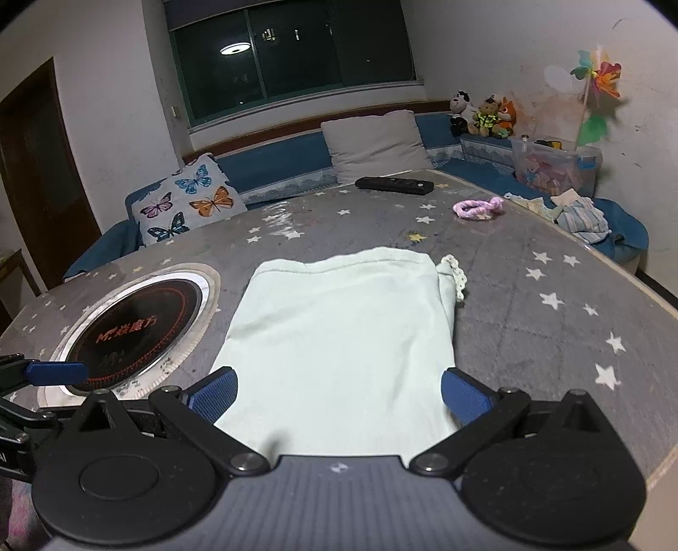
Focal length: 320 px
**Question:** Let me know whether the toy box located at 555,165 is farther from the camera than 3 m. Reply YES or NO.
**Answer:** NO.

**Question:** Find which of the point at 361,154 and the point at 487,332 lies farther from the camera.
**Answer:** I'd go with the point at 361,154.

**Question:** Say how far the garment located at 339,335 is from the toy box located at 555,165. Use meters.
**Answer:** 1.418 m or so.

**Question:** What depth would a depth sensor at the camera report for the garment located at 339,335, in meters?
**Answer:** It's roughly 0.226 m from the lens.

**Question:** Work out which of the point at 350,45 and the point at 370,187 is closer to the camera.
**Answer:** Going with the point at 370,187.

